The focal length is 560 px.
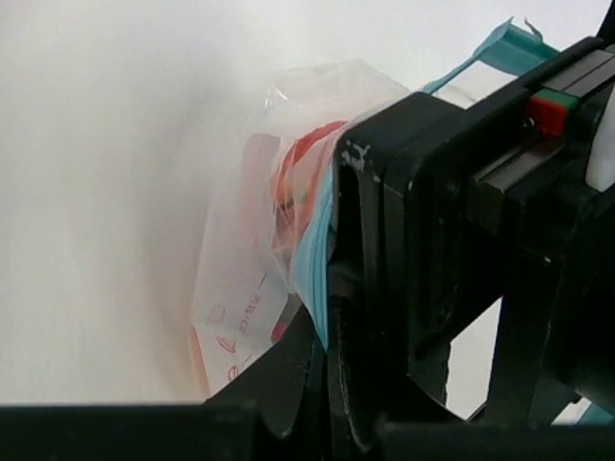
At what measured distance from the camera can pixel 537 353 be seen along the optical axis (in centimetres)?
10.1

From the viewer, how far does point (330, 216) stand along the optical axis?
0.10 m

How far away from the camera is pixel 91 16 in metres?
0.26

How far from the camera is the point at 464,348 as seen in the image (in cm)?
36.1

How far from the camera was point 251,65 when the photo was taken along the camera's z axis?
0.31 m

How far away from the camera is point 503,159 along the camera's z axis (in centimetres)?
8.9

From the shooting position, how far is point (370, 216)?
0.09m

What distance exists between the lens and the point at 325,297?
113 millimetres

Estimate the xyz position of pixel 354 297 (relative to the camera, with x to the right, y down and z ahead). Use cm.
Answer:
(1.0, 1.3, 11.1)

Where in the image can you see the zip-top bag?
(234, 282)

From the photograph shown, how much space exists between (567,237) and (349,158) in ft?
0.12

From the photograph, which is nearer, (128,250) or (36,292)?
(36,292)

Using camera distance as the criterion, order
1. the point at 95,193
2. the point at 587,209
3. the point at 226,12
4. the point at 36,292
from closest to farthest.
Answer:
the point at 587,209, the point at 36,292, the point at 95,193, the point at 226,12

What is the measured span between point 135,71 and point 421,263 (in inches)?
8.64

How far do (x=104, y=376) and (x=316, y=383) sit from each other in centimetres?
17.1

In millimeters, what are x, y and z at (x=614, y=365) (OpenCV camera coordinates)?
(57, 25, 100)

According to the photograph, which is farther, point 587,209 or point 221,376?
point 221,376
